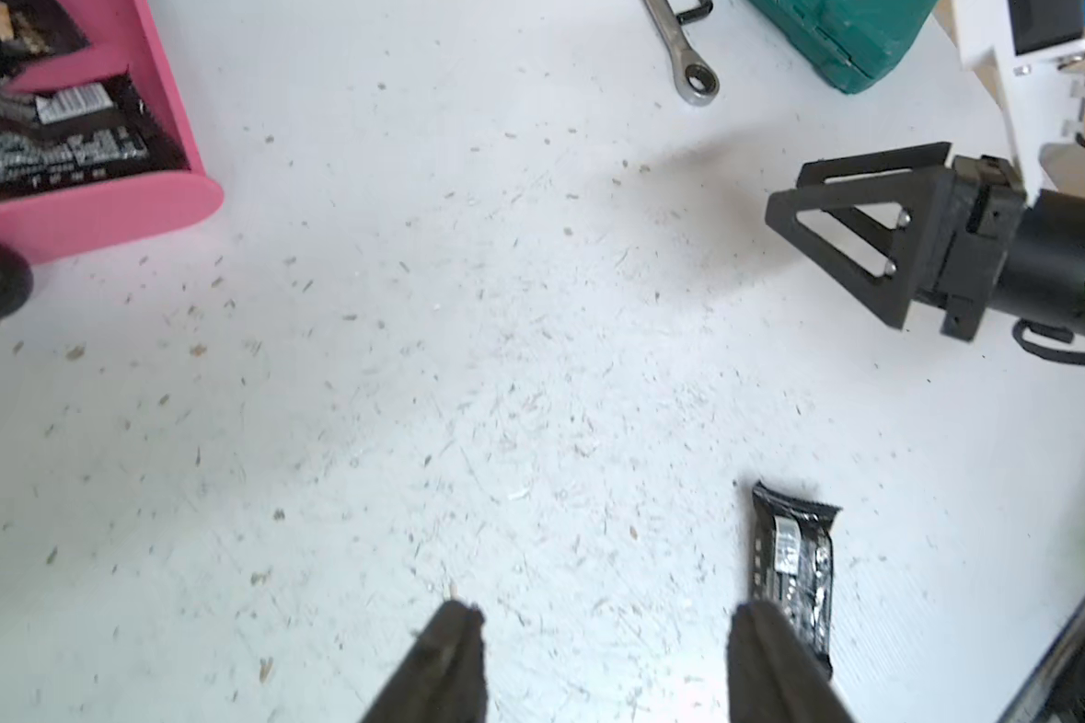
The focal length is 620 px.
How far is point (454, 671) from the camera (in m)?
0.080
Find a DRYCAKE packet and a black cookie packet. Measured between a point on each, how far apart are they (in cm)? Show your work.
DRYCAKE packet: pixel (70, 136), depth ~ 27.1 cm
Black cookie packet: pixel (793, 523), depth ~ 33.5 cm
Difference across the image ~ 38.4 cm
Depth difference = 33.5 - 27.1 = 6.4 cm
Total distance = sqrt(difference across the image**2 + depth difference**2) = sqrt(38.4**2 + 6.4**2) = 38.9 cm
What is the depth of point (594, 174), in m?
0.399
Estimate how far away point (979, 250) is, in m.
0.264
